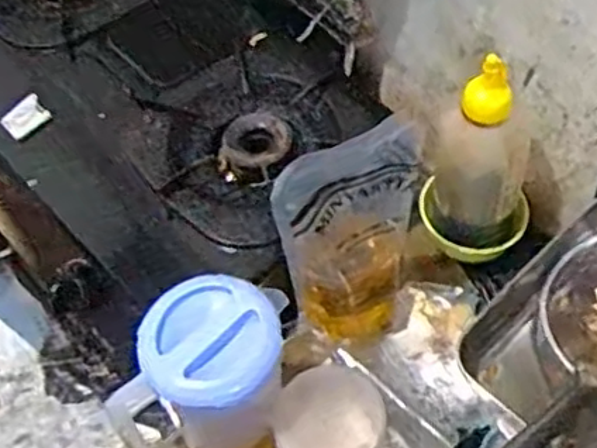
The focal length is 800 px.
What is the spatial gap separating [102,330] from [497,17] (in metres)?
0.46

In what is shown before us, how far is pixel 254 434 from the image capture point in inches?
26.88

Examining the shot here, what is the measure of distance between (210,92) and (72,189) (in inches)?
6.33

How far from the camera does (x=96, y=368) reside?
30.27 inches

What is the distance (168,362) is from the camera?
58.9 cm

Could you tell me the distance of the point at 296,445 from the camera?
635 mm

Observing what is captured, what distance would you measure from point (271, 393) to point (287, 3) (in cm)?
44.3

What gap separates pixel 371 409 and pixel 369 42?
0.39 m

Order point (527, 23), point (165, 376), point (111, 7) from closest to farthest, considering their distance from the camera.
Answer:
1. point (165, 376)
2. point (527, 23)
3. point (111, 7)

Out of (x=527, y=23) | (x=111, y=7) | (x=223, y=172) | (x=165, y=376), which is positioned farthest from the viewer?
(x=111, y=7)

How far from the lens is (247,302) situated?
0.61m

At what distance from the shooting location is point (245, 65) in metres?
0.83

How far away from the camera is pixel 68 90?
2.709 feet

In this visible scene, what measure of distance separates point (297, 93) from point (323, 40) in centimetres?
11.2

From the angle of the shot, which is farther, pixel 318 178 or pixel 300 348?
pixel 300 348

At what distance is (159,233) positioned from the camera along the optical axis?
0.77 meters

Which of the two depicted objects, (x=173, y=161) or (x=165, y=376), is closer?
(x=165, y=376)

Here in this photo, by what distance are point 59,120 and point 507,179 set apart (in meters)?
0.43

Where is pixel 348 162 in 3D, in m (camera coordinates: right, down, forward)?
(0.039, -0.048, 0.623)

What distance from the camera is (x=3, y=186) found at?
0.82 m

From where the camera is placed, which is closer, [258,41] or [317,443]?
[317,443]

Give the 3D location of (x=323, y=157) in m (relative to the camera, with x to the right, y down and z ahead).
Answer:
(0.019, -0.051, 0.605)

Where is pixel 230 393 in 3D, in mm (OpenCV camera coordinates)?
(-46, 117, 583)
